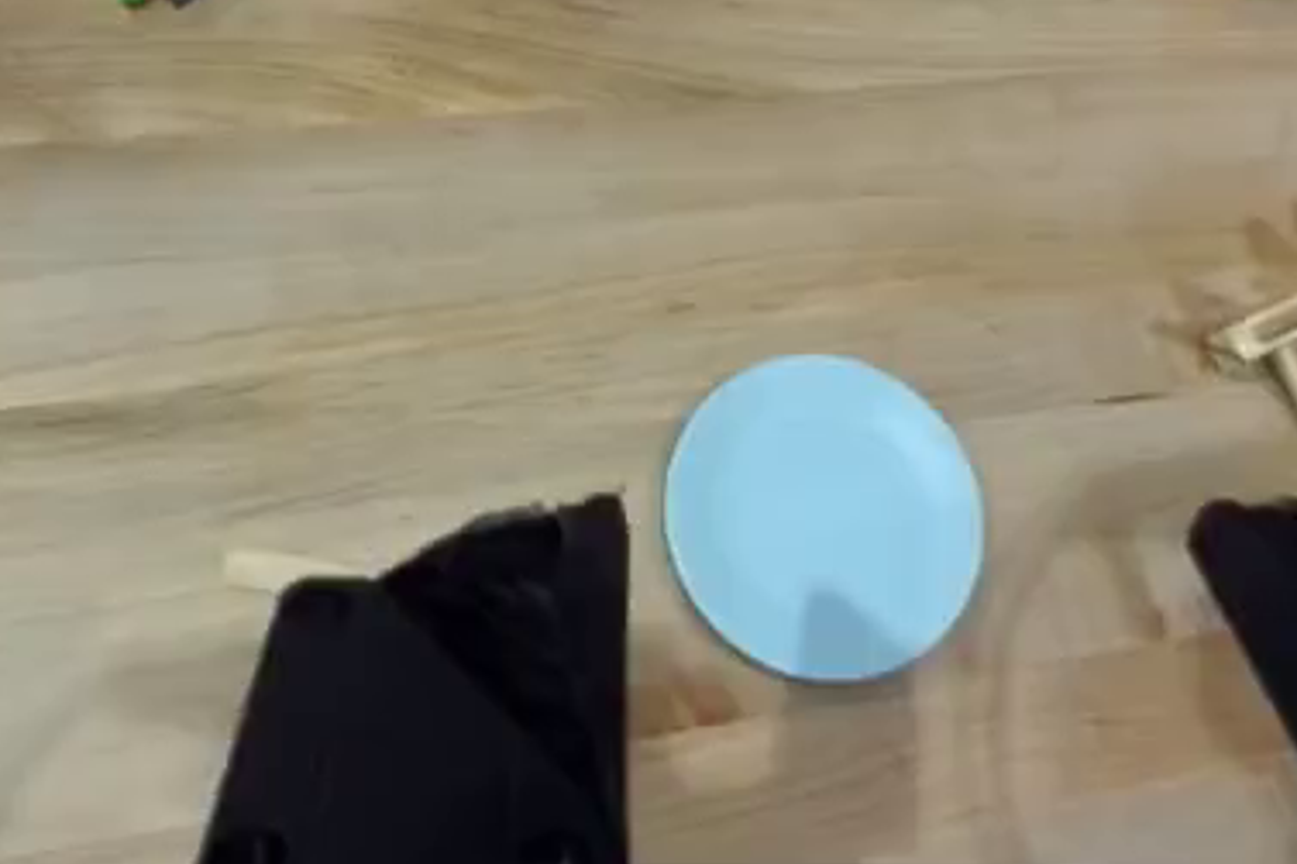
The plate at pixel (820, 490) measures 115 millimetres across.
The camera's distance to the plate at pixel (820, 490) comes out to 442 millimetres.
